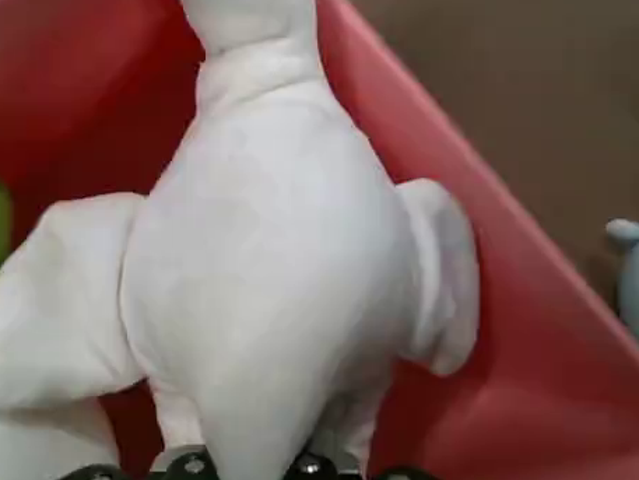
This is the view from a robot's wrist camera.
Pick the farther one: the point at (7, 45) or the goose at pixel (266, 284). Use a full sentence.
In this photo, of the point at (7, 45) and the goose at pixel (266, 284), the more distant one is the point at (7, 45).
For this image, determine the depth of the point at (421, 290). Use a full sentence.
The point at (421, 290) is at a depth of 15 cm.
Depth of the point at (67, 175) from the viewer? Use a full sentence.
The depth of the point at (67, 175) is 21 cm.
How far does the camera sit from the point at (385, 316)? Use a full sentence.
From where the picture was taken, the point at (385, 316) is about 13 cm away.
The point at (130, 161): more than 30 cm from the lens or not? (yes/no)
No.
